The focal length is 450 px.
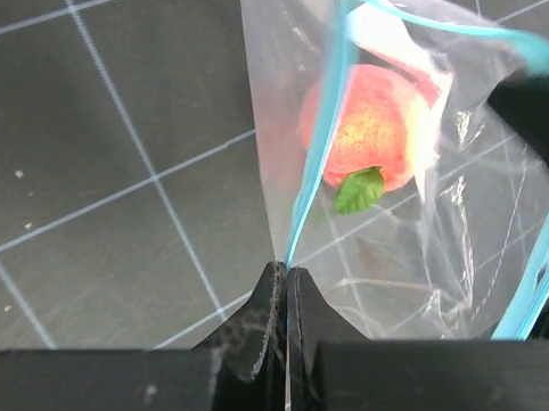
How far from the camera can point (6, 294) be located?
0.27 m

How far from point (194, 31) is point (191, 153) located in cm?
7.8

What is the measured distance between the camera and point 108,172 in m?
0.29

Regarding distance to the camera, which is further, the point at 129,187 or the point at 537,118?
the point at 129,187

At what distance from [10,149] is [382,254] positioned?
283mm

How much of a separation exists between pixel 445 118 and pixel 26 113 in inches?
12.60

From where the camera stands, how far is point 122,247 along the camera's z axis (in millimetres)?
296

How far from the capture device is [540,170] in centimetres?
45.8

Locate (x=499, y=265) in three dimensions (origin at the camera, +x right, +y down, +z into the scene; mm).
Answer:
(236, 63, 453)

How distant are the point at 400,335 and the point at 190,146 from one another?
253 millimetres

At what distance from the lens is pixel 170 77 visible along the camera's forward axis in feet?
0.96

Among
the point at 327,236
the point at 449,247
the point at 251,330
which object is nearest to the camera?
the point at 251,330

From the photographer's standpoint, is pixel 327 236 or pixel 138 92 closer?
pixel 138 92

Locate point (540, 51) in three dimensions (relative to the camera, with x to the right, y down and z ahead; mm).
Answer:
(83, -48, 136)

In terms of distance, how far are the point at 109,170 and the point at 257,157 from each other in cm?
10.0

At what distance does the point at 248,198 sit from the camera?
1.073 ft

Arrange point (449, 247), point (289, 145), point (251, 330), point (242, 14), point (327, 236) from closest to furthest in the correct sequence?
point (251, 330) → point (242, 14) → point (289, 145) → point (327, 236) → point (449, 247)

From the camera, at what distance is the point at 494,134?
1.378 ft

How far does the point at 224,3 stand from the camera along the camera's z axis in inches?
11.80

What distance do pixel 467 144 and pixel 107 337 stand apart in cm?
34.2

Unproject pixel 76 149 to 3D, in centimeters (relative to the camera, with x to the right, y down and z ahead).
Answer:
(-11.9, -3.4, 27.6)

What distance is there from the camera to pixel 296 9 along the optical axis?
0.32 meters
